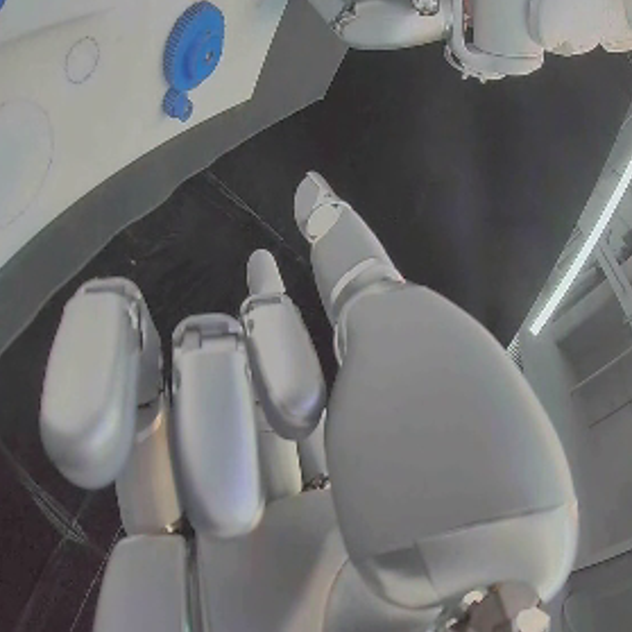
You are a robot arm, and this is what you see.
From the camera's point of view, which is nearer: the spot at (x=141, y=232) or the spot at (x=284, y=166)? The spot at (x=141, y=232)
For the log: distance between the spot at (x=284, y=166) and the spot at (x=447, y=180) (centimetres)? No need to be exact. Don't use digits. Forty-nine centimetres
Next: the spot at (x=447, y=180) or the spot at (x=587, y=531), which is closer to the camera? The spot at (x=447, y=180)
Depth to the spot at (x=585, y=306), please. In centimetres, please. No need to be exact. Don't use digits. Two hundred fourteen centimetres
Tell me the distance from the viewpoint to the spot at (x=259, y=186). In centimetres, please. No need to be exact. Don't use digits. Eighty-six centimetres
How far is the spot at (x=587, y=531) from the spot at (x=141, y=232) (centimetres)? No need to be exact. Don't use digits. Two hundred seventy-one centimetres
How long would a straight line from the spot at (x=585, y=306) to the spot at (x=531, y=252) be (centimetres)? No need to be exact. Don't use digits. Two hundred thirteen centimetres
